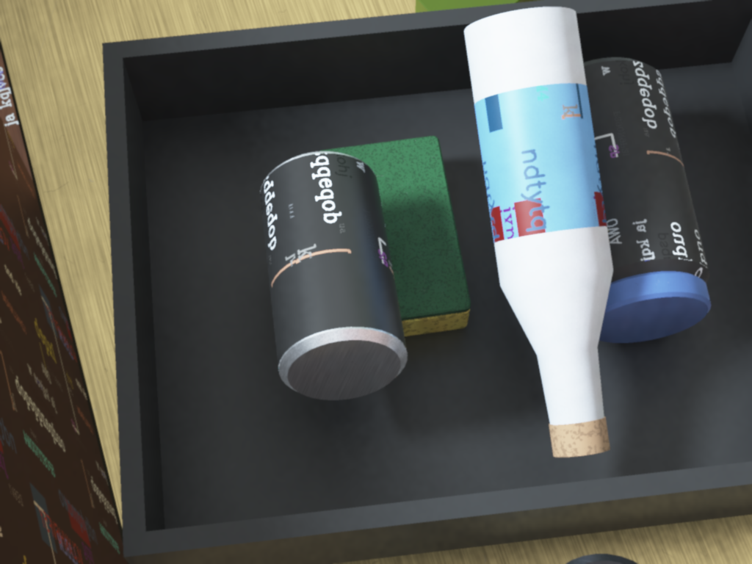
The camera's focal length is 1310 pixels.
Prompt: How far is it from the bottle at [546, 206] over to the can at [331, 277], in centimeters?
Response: 12

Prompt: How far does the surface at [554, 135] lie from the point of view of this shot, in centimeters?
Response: 67

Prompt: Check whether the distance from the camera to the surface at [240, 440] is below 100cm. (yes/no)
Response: Yes.

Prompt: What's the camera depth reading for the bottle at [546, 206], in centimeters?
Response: 67

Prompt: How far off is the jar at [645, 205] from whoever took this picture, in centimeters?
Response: 72

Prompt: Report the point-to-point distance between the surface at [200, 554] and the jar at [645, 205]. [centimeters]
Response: 30

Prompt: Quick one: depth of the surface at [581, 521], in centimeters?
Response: 69

